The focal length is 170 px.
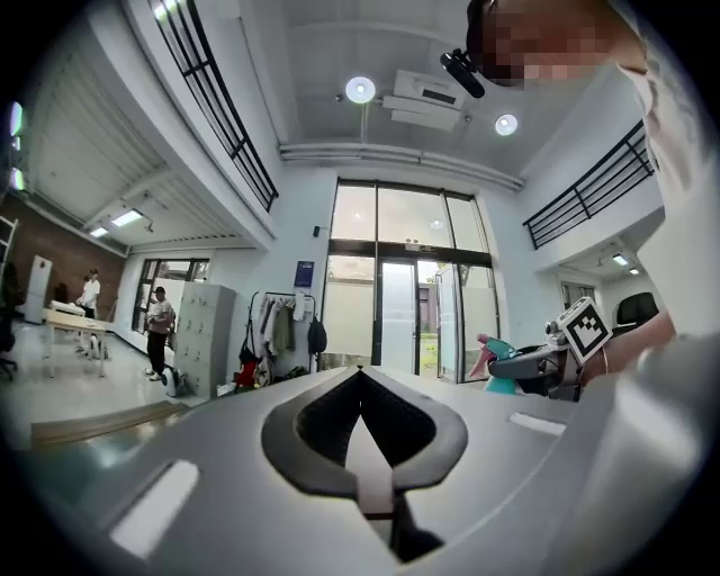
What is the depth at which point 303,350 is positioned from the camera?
236.1 centimetres

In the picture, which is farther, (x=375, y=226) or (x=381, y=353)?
(x=375, y=226)

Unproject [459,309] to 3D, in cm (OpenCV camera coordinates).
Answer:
(182.9, 45.2, 281.6)

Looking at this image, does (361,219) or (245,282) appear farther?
(361,219)

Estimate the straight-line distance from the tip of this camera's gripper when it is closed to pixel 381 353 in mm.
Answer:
2808

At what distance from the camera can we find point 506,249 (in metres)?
2.884

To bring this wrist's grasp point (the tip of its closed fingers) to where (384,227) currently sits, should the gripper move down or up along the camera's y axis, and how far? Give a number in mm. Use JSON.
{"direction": "up", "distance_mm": 1183}

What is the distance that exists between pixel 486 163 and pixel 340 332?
548.1 cm

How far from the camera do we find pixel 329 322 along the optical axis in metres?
2.794

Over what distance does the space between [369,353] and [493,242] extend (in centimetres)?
336.2

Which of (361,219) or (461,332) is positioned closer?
(461,332)

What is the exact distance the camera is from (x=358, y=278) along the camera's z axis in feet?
9.830

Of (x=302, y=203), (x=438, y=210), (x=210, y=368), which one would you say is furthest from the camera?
(x=438, y=210)

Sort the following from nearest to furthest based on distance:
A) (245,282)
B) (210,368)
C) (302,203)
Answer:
(210,368), (245,282), (302,203)

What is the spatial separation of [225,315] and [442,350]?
400.5 centimetres

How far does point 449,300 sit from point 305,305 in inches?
103.22

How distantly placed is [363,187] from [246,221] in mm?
2586

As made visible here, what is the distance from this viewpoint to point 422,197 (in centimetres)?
350.4

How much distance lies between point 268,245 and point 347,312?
176.9cm

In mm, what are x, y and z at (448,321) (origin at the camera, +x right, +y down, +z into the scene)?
(1746, 706, 3065)

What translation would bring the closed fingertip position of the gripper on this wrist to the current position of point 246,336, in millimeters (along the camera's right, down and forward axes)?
(-1632, 702, 2051)

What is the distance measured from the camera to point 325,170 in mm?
3268

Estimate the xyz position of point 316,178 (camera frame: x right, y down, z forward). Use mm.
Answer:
(-887, -2256, 3195)

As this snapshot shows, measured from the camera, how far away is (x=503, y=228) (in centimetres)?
300.8

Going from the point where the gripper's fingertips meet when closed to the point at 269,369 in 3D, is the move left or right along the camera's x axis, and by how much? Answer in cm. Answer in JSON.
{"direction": "left", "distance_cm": 120.4}

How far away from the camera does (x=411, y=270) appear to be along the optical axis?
305.4 cm

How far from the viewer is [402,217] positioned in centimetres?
331.9
